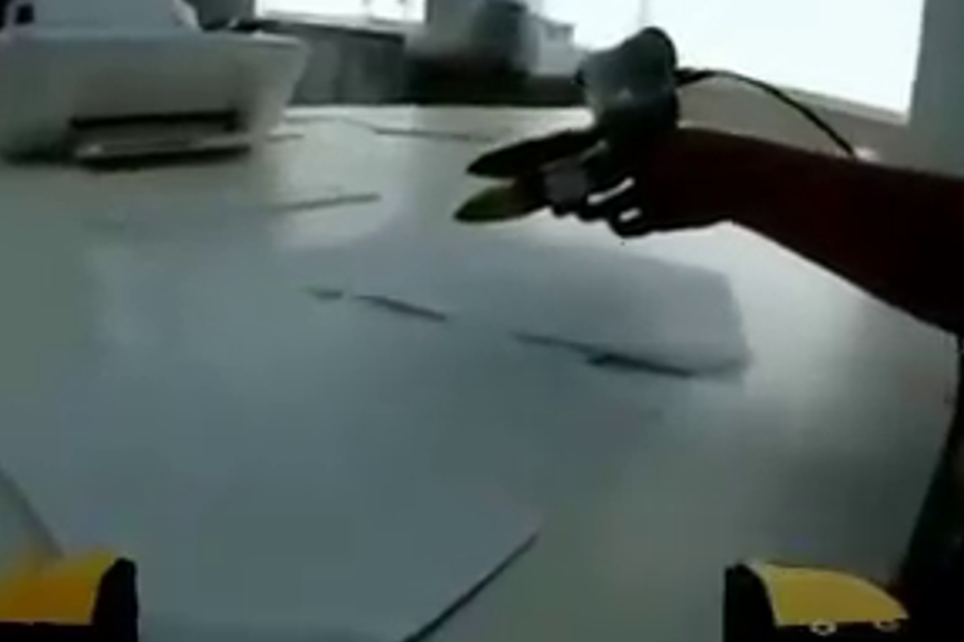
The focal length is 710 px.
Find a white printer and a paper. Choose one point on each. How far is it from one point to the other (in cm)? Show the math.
White printer: pixel (92, 75), depth: about 77.1 cm
Paper: pixel (629, 307), depth: about 50.0 cm
Gap in the image plane: about 59.7 cm
Depth gap = 77.1 - 50.0 = 27.1 cm
Total distance = sqrt(gap in the image plane^2 + depth gap^2) = sqrt(59.7^2 + 27.1^2) = 65.6 cm
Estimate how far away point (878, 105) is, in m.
1.937
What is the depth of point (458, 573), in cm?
23.2
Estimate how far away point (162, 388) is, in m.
0.327
